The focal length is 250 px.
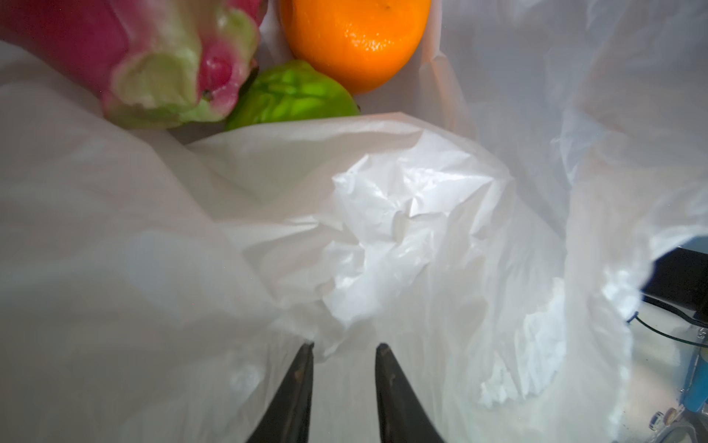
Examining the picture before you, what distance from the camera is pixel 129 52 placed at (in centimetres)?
6.8

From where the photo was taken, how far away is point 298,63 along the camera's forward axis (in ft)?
0.348

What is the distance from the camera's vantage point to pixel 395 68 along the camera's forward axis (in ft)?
0.412

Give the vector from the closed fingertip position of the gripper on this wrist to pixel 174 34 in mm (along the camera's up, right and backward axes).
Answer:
(100, -48, 23)

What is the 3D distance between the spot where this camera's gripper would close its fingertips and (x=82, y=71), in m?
0.120

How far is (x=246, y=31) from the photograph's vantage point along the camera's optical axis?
89 mm

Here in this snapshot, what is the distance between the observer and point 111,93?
0.075 meters

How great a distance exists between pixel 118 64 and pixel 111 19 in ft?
0.033

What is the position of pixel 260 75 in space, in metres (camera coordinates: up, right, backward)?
(0.055, -0.035, -0.102)

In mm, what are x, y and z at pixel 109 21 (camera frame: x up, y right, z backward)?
(48, -61, -64)

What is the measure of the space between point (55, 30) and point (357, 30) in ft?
0.317

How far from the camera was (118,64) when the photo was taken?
0.069 metres

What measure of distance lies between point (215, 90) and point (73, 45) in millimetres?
35

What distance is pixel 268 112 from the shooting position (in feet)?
0.309

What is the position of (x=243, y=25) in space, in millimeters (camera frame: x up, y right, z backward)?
(63, -36, -87)

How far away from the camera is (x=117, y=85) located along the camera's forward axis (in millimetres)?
72

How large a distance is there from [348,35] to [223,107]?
0.061 meters

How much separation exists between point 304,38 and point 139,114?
0.070m

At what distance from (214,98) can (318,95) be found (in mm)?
39

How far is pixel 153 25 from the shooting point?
0.068 m
